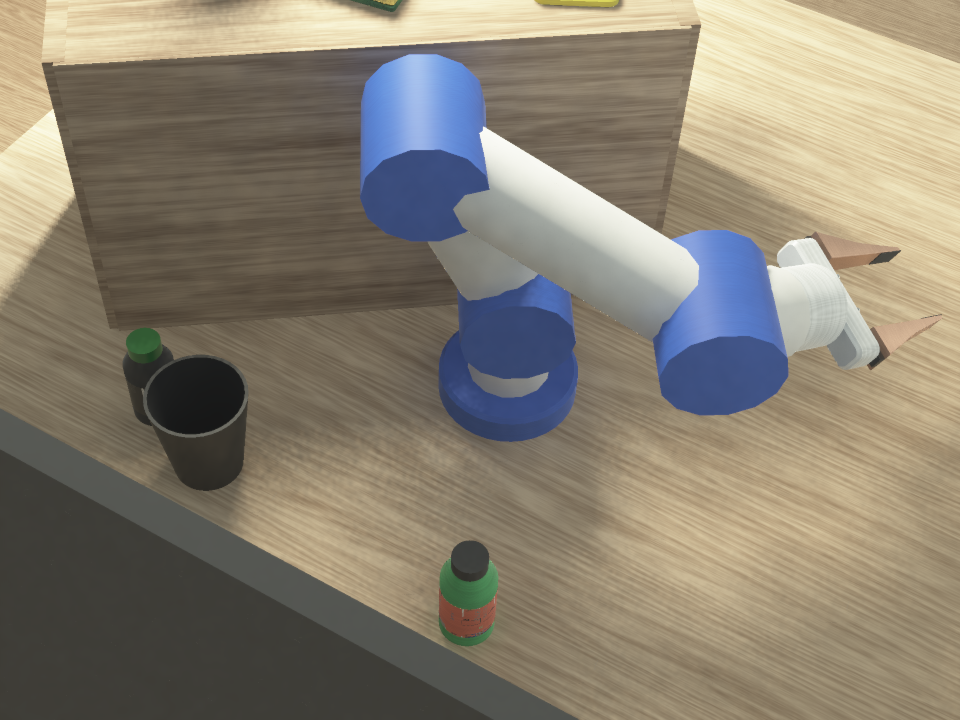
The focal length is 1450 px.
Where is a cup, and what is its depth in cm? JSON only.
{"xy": [200, 409], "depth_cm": 129.8}
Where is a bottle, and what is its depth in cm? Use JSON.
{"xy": [468, 594], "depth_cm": 114.1}
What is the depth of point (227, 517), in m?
1.272
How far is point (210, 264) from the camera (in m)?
1.345
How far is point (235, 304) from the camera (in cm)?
139.2
